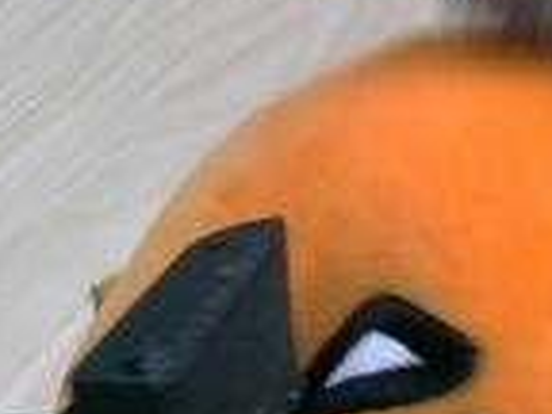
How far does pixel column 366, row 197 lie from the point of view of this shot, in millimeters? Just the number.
104

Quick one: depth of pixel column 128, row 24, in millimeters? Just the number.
309

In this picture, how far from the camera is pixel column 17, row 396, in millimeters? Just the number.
209

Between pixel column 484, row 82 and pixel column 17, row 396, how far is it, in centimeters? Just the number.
13.7

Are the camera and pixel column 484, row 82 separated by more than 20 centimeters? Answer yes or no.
No.

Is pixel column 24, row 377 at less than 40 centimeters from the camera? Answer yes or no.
Yes.

